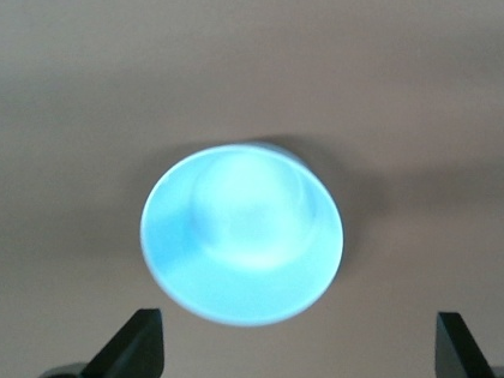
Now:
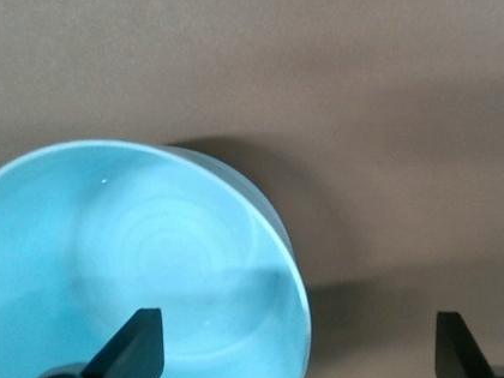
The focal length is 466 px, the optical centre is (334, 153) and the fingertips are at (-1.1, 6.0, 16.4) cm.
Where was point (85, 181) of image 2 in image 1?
[199, 168]
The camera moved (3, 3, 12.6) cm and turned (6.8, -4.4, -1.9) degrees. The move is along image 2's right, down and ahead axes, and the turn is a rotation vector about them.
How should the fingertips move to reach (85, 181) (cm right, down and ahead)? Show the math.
Match in image 1: (199, 168)
Lens distortion: small
With the camera's turn undone = (199, 168) rotated by (-6.8, 4.4, 1.9) degrees = (235, 219)
Disparity in x = 235 - 85 = 150 px
Pixels from centre = 235 - 334 = -99 px
Depth = (focal length · move right - pixels from centre · move ahead) / disparity = (466 · 3 - (-99) · 12.6) / 150 = (1398 - (-1247.4)) / 150 = 2645.4 / 150 = 17.6 cm
Right of the camera = (x - centre x) · depth / focal length = (85 - 334) · 17.6 / 466 = -9.4 cm
Down from the camera = (y - centre y) · depth / focal length = (181 - 153) · 17.6 / 466 = 1.1 cm
From the fingertips = (right, down, depth) - fingertips = (-9.4, 1.1, 17.6) - (-1.1, 6.0, 16.4) = (-8.3, -4.9, 1.2) cm
Would the fingertips close on that exact spot? no
